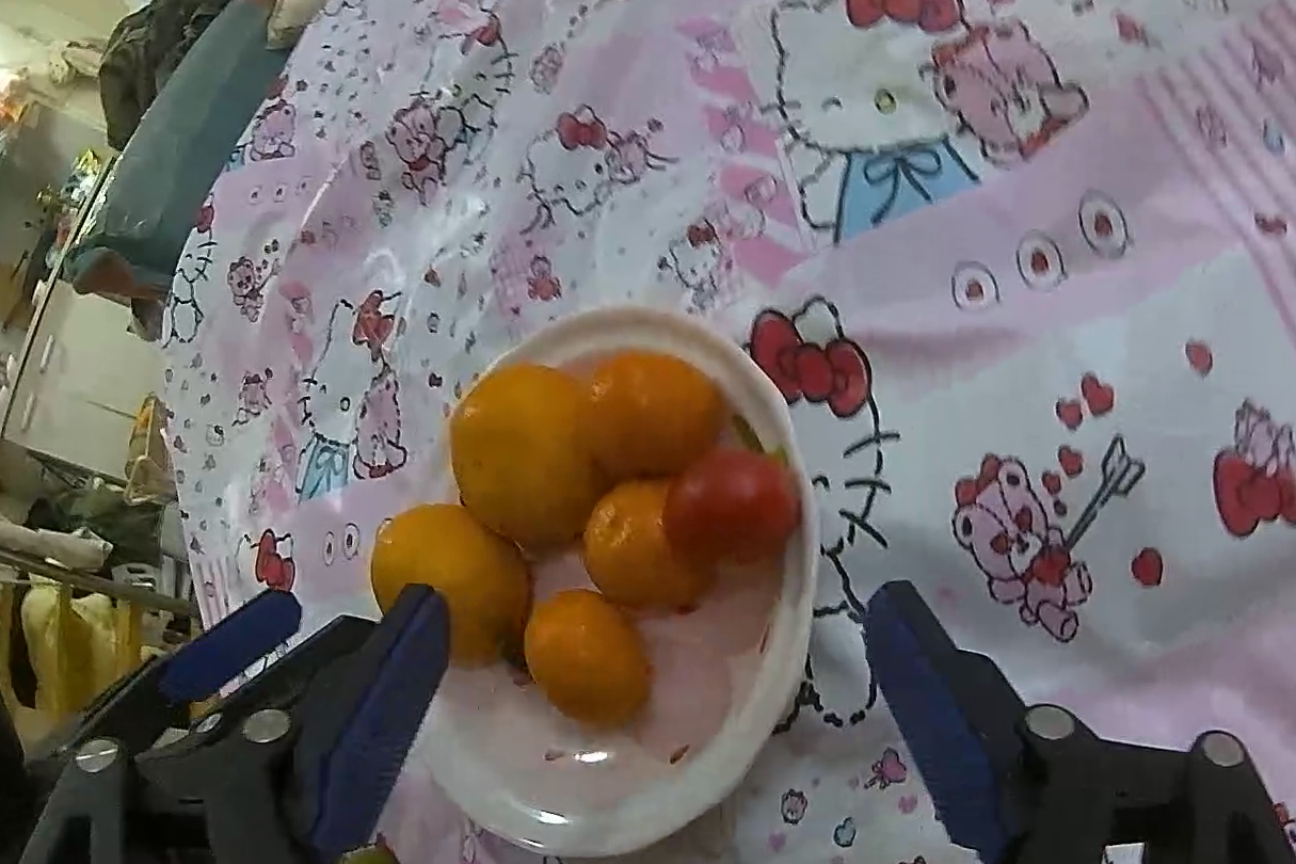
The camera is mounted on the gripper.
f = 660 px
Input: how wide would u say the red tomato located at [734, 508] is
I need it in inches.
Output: roughly 1.4in
